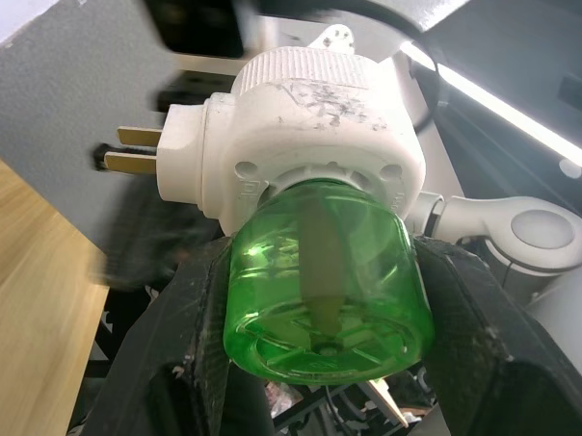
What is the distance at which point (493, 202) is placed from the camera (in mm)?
289

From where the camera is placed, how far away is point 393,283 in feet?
0.236

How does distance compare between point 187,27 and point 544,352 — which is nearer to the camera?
point 544,352

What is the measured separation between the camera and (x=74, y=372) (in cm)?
34.3

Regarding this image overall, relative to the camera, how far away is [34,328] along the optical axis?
1.078ft

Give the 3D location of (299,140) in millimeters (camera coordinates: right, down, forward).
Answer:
(2, -18, 87)

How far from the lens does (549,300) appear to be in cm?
23.8

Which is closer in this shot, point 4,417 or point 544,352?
point 544,352

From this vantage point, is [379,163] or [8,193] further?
[8,193]

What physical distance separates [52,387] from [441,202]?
1.159 feet

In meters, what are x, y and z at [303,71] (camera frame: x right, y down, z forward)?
(0.003, -0.038, 0.099)

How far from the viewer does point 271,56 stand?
0.111 m

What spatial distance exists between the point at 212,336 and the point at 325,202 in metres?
0.034

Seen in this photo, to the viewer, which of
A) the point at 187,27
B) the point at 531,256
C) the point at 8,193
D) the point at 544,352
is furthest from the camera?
the point at 8,193

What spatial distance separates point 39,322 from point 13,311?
25mm

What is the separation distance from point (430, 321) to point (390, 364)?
13mm

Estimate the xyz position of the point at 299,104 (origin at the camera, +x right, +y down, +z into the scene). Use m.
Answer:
(0.002, -0.027, 0.090)

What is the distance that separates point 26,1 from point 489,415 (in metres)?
0.633

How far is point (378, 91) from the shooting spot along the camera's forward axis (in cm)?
9.8

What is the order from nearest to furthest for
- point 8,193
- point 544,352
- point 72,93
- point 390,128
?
point 544,352 → point 390,128 → point 8,193 → point 72,93

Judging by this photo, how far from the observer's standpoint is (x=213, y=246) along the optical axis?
0.084 m

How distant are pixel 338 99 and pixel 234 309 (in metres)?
0.055

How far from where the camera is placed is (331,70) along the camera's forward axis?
0.330ft
